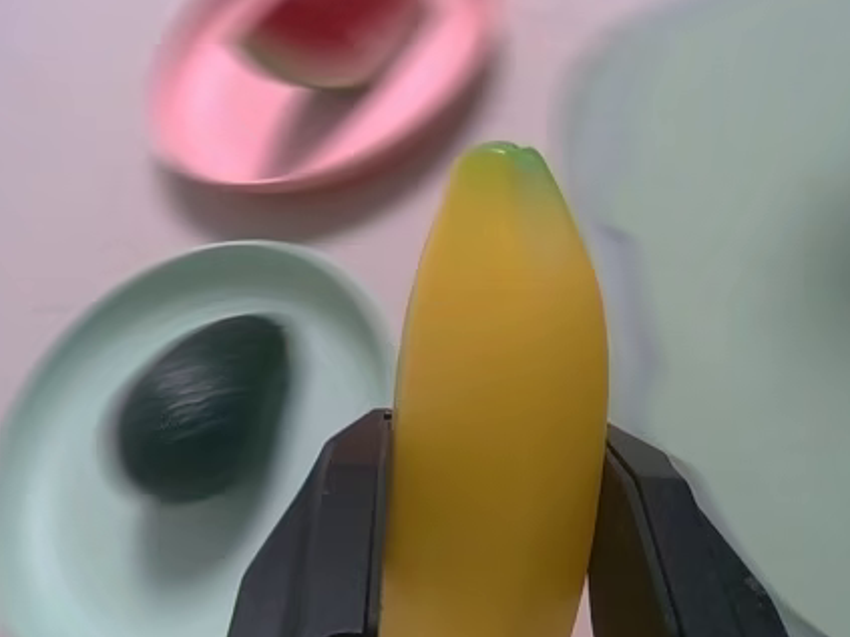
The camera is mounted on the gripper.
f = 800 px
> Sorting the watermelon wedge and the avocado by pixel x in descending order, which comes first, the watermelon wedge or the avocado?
the watermelon wedge
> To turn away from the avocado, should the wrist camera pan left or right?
right
